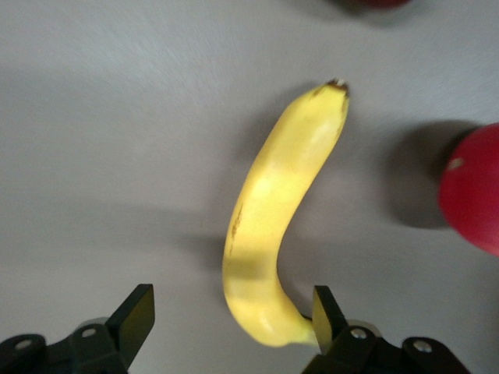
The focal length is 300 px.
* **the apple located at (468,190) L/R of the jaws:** right
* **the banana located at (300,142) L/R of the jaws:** right
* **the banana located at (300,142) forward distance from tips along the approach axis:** 0.011 m
